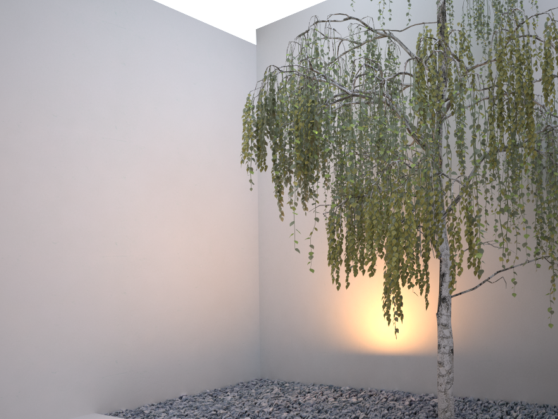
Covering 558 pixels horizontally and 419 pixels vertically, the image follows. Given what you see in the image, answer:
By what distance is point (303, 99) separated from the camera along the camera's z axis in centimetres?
280

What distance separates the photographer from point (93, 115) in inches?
177

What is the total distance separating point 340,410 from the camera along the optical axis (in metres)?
3.59

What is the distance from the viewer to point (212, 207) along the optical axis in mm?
5066

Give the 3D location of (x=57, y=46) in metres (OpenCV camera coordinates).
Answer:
(-1.48, -1.11, 4.39)

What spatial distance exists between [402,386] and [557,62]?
2.70m

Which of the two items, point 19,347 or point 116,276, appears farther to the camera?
point 116,276

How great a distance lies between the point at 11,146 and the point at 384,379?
3.04m

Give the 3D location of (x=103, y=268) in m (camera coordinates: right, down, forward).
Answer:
(-1.23, 0.45, 4.38)

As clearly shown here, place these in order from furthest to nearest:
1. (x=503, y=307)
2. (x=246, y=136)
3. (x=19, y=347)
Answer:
(x=19, y=347) > (x=503, y=307) > (x=246, y=136)

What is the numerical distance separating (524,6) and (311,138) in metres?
2.00

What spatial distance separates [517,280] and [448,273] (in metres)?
0.59

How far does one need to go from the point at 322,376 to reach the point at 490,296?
1771mm

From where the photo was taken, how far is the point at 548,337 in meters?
3.16

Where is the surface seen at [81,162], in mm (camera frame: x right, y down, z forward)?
(-1355, -317, 4386)

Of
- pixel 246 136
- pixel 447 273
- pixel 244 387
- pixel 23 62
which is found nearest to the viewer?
pixel 246 136

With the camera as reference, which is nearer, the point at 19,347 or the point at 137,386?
the point at 19,347

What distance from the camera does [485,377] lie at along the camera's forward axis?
3474 mm

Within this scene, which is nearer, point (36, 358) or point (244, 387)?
point (36, 358)

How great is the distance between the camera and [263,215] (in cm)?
534

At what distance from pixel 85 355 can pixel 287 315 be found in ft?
5.22

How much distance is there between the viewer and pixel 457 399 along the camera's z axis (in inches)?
140

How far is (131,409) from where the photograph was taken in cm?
437
